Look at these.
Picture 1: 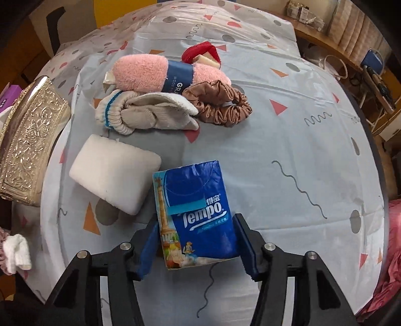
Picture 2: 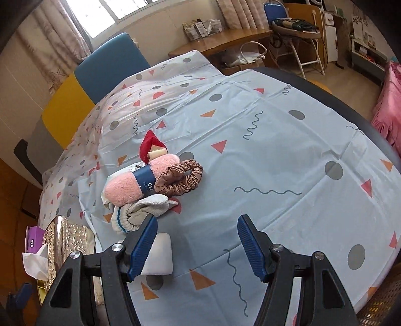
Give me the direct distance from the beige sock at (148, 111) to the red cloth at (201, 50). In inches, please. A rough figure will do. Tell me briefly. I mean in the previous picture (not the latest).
Close to 5 inches.
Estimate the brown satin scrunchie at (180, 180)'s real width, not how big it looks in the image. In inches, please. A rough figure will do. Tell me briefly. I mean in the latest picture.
About 2 inches.
